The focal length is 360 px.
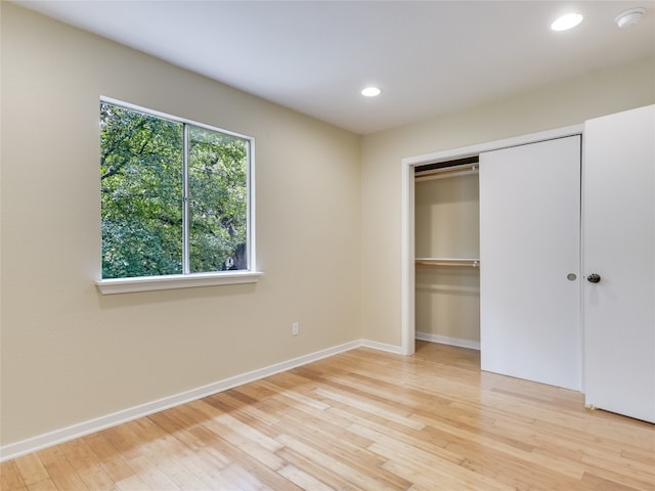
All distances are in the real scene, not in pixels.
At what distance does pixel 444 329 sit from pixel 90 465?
3825 millimetres

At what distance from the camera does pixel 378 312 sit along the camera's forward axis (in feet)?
14.2

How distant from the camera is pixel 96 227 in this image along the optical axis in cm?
234

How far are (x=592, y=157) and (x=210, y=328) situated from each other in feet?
10.4

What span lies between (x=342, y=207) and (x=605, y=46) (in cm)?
261

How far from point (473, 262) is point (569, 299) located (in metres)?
1.24

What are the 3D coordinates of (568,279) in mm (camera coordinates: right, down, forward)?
(2013, 286, 3037)

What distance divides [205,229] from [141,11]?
4.97 ft

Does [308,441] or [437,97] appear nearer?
[308,441]

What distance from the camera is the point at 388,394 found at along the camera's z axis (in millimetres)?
2910

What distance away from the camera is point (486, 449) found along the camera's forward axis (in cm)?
208

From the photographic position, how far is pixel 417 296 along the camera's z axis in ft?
16.0

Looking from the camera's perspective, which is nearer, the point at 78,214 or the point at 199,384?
the point at 78,214

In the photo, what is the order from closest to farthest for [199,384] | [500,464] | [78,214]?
[500,464]
[78,214]
[199,384]

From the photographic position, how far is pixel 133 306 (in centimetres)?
250

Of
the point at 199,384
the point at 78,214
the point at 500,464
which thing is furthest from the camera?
the point at 199,384

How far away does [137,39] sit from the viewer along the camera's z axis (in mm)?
2404

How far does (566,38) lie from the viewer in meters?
2.41

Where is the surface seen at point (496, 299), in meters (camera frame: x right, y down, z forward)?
(1.60, 0.51, 3.45)

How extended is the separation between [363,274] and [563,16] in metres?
3.03

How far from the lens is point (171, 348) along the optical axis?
2703 millimetres

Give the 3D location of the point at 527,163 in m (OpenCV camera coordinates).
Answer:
(1.79, -0.74, 3.25)

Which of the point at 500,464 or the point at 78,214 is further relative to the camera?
the point at 78,214
